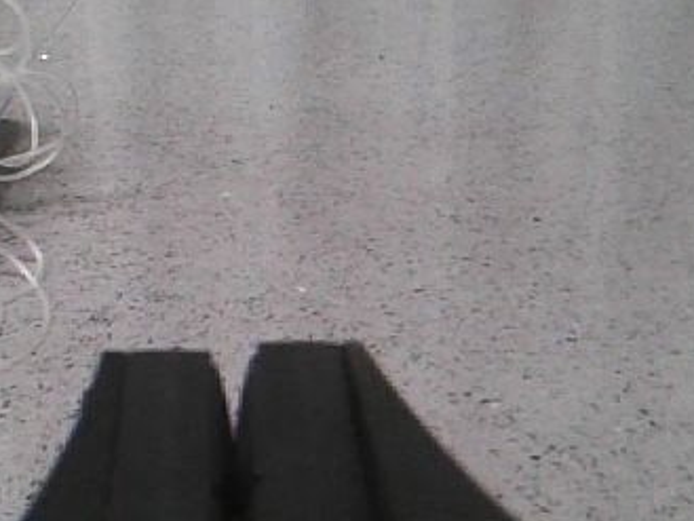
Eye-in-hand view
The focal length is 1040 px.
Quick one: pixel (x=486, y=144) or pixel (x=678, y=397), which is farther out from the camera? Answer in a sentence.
For pixel (x=678, y=397) versus pixel (x=486, y=144), the deeper object is pixel (x=486, y=144).
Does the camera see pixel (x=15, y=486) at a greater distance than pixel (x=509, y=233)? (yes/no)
no
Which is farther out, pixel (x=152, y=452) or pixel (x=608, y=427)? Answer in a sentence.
As for pixel (x=152, y=452) and pixel (x=608, y=427), the farther away is pixel (x=608, y=427).
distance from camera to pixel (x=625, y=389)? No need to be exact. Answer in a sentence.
Pixel (x=625, y=389) lies at roughly 31 cm from the camera.
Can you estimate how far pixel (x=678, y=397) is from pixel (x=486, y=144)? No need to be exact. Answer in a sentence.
Pixel (x=486, y=144) and pixel (x=678, y=397) are 19 cm apart.
